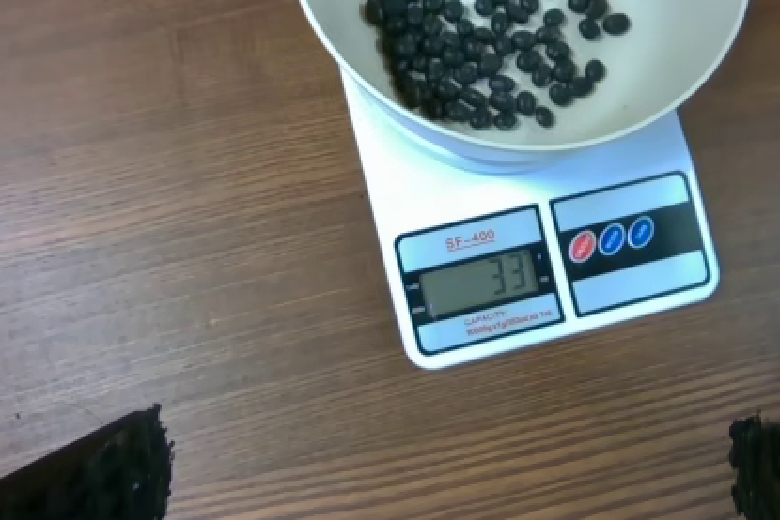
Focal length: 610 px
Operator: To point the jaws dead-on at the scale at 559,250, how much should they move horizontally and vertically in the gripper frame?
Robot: Move the gripper 1.7 inches right and 2.3 inches down.
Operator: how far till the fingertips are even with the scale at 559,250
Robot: 7.0 inches more.
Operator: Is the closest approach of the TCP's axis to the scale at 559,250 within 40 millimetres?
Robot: No.
